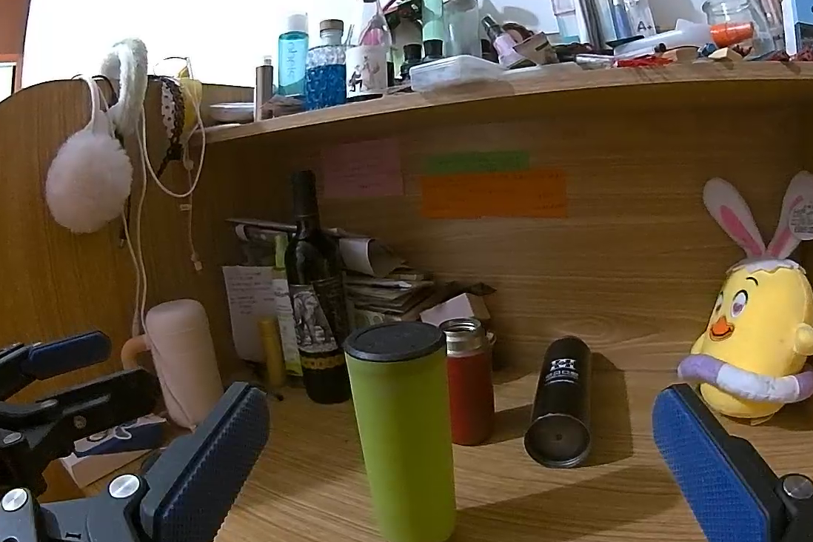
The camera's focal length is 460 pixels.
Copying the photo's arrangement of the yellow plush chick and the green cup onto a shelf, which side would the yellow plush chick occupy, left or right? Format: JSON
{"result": "right"}
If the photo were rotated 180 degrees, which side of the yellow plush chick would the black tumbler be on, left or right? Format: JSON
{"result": "right"}
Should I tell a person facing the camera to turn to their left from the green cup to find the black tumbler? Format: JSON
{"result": "yes"}
